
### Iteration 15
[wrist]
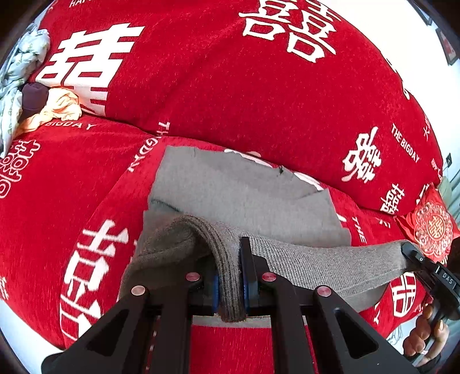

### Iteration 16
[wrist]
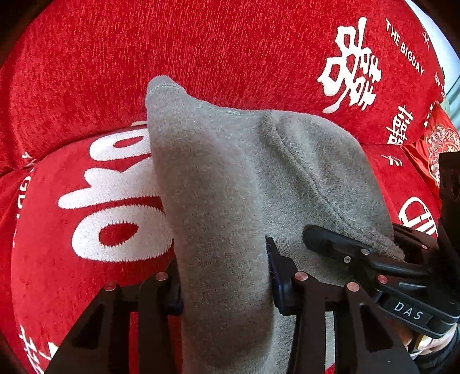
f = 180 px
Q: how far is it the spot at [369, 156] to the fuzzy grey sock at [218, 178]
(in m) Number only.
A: 0.461
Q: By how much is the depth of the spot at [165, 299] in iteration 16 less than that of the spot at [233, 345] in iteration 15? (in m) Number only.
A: 0.098
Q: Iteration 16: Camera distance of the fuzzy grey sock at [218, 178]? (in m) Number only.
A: 0.097
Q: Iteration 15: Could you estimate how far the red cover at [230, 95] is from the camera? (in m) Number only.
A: 0.350
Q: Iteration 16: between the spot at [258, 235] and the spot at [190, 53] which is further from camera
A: spot at [190, 53]
